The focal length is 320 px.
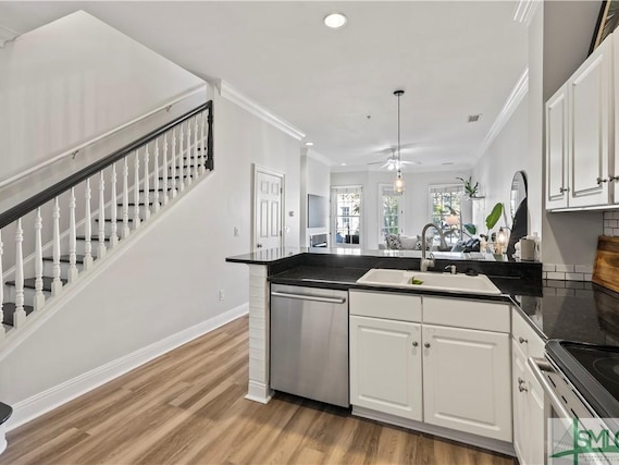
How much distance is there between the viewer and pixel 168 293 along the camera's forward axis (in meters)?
3.23

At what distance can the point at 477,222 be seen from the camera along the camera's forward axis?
7267 millimetres

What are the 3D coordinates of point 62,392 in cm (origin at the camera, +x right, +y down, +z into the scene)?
(-177, 115, 230)

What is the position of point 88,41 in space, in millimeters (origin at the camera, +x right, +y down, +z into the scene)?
(-2270, -1959, 3292)

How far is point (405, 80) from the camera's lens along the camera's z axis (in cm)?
357

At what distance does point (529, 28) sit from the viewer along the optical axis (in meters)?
2.44

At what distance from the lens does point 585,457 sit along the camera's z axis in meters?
0.75

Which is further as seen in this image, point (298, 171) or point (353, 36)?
point (298, 171)

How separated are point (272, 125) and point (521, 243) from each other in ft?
12.6

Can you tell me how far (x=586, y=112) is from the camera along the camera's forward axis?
5.02 feet

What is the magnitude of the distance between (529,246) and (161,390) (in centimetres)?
289

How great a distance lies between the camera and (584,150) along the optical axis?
1.55 m

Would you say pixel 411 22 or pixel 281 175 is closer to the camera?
pixel 411 22

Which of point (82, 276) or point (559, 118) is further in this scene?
point (82, 276)

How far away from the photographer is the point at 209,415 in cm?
215

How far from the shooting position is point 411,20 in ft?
8.27

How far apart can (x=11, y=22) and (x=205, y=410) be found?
10.8 ft

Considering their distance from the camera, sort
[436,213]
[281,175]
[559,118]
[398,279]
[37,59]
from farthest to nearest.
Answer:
[436,213], [281,175], [37,59], [398,279], [559,118]

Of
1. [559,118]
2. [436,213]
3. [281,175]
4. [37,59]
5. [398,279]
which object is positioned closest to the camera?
[559,118]

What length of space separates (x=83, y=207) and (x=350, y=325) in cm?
304

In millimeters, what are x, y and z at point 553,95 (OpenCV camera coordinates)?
(1514, -851, 1970)

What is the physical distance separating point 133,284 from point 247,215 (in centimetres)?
187

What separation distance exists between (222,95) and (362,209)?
619cm
